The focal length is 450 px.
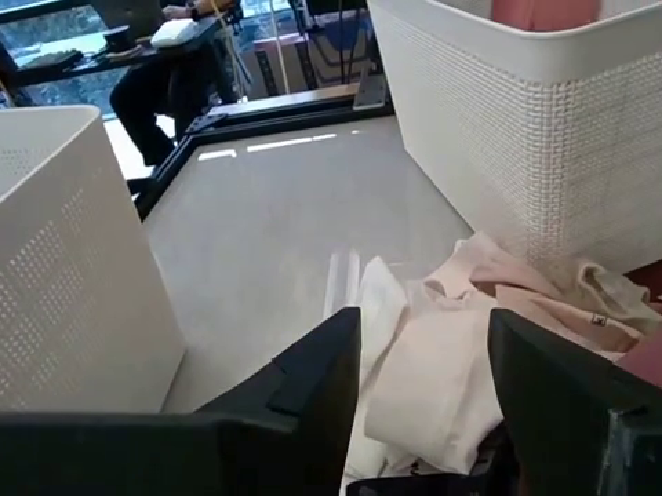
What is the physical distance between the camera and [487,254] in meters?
0.31

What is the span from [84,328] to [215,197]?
1.204 ft

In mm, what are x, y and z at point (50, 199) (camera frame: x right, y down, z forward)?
(-146, -26, 247)

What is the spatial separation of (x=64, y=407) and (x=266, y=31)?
9.938 ft

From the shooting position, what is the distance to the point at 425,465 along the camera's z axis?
0.26 metres

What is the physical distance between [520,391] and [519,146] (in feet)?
0.71

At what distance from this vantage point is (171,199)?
0.65 meters

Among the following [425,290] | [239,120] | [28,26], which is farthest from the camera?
[28,26]

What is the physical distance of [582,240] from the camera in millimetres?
289

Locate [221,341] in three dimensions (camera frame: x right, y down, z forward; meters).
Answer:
(-0.098, 0.084, 0.412)

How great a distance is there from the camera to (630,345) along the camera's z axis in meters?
0.23

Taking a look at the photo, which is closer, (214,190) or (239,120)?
(214,190)

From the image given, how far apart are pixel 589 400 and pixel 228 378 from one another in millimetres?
348

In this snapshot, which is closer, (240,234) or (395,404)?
(395,404)

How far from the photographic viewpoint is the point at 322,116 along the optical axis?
724 mm

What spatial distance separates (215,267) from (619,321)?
389mm

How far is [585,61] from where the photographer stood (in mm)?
206

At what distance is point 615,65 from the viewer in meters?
0.21

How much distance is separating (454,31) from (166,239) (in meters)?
0.42

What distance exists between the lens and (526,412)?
7.9 centimetres

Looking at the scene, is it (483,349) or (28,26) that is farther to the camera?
(28,26)

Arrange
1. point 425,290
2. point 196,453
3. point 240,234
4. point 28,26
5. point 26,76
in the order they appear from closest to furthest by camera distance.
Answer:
point 196,453
point 425,290
point 240,234
point 26,76
point 28,26

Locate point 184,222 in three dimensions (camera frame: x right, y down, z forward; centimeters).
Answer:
(-18.7, -3.3, 59.5)
